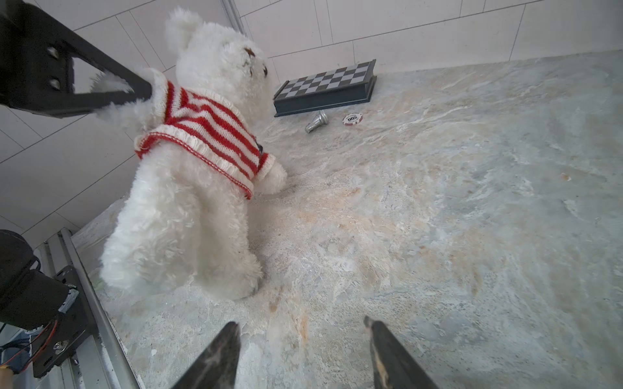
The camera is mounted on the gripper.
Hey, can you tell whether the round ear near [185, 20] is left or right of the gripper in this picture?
left
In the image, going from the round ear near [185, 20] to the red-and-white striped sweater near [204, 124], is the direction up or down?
down
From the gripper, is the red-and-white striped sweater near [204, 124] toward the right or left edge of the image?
left
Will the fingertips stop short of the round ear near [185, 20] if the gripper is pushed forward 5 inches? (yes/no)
yes
